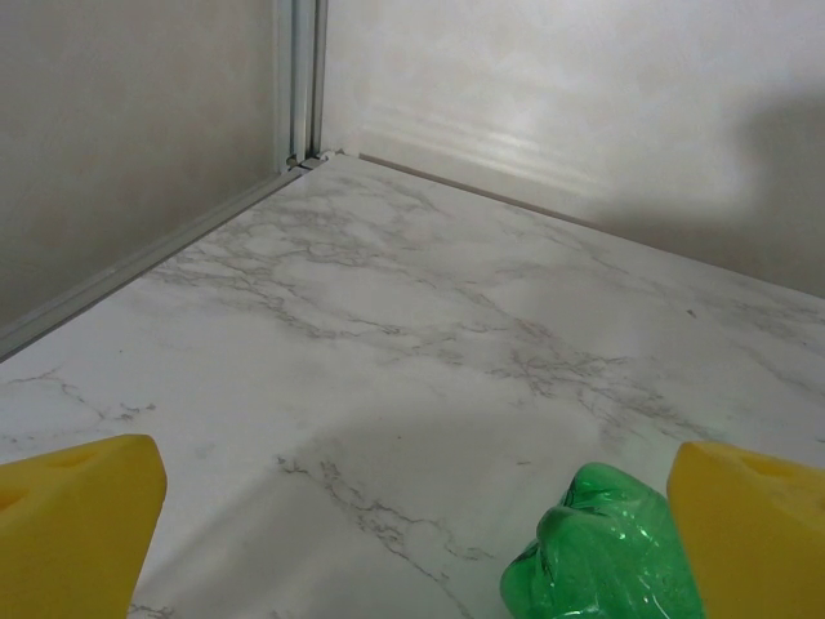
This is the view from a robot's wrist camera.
- L/R offset to the green bottle at [606, 557]: 5.6 cm right
- depth at the green bottle at [606, 557]: 14.6 cm
